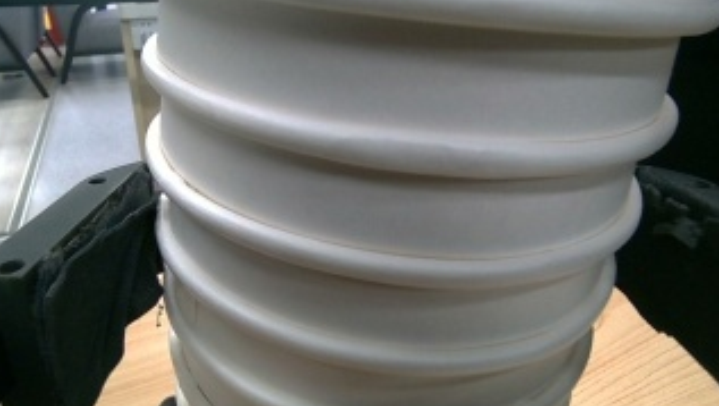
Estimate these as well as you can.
- What distance separates the ribbed rims at pixel x=400, y=246 from the camera? (in inches) Use a full sentence.
- The z-distance from the camera to the ribbed rims at pixel x=400, y=246 is 2.0 in.
- How far does point x=103, y=14 sit from the ribbed rims at pixel x=400, y=246? (in inches) Use a full sentence.
- The Euclidean distance from the ribbed rims at pixel x=400, y=246 to point x=103, y=14 measures 138.9 in.
- Tell me the distance between point x=586, y=275 and point x=543, y=293. (in inches) Use a full sentence.
- The Euclidean distance from point x=586, y=275 to point x=543, y=293 measures 0.3 in.
- Tell me how far into the scene point x=103, y=14 sits, measured from the camera. (in inches) Use a full sentence.
- From the lens, point x=103, y=14 is about 116.3 in away.
- Which object lies further away from the lens, point x=543, y=293 or point x=150, y=370? Use a full sentence.
- Of the pair point x=543, y=293 and point x=150, y=370, the one farther out is point x=150, y=370.
- Which one is deeper in the image, point x=577, y=305 or point x=661, y=257? Use a full sentence.
- Of point x=661, y=257 and point x=577, y=305, the one with the larger depth is point x=661, y=257.
